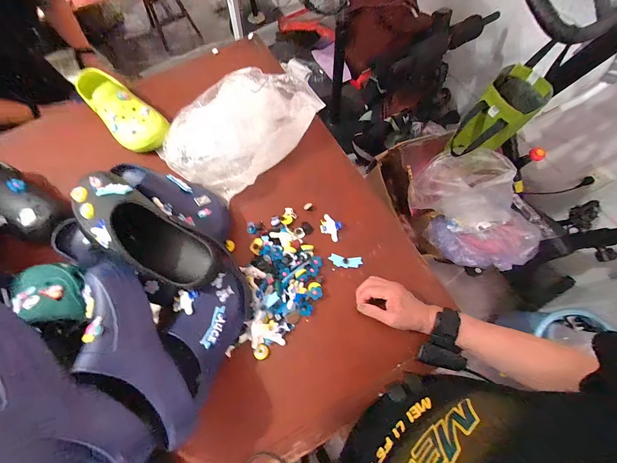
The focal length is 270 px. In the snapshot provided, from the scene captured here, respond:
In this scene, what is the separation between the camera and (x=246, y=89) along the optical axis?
54.6 cm

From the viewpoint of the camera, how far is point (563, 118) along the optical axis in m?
0.851

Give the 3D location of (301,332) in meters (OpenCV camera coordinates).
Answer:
(-0.013, 0.181, 0.491)

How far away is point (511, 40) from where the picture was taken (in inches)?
36.43

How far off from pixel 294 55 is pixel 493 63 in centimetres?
107.7

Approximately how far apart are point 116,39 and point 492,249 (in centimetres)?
265.2

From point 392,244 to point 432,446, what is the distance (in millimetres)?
343

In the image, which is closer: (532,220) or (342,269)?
(342,269)

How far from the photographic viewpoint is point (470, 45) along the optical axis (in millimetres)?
1127

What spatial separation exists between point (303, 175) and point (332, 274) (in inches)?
9.40

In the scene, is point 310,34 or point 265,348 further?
point 310,34

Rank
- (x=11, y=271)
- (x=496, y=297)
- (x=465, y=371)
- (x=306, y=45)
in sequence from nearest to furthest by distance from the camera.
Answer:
1. (x=465, y=371)
2. (x=11, y=271)
3. (x=496, y=297)
4. (x=306, y=45)

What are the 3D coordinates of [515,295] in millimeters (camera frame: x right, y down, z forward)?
(864, 265, 1145)

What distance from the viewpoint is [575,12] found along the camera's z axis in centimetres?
60.2

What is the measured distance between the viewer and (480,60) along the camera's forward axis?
1.095 meters

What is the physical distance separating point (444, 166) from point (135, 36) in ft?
7.971

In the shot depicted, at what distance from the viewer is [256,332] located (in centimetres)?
48.4

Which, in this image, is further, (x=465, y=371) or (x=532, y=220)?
(x=532, y=220)

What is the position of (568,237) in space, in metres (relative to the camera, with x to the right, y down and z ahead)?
(0.888, 0.019, 0.937)

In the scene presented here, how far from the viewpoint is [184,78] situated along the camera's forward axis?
80.8 cm

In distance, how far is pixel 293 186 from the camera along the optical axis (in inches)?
24.44

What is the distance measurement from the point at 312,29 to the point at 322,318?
160.7 centimetres

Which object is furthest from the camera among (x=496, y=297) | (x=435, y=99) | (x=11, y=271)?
(x=496, y=297)
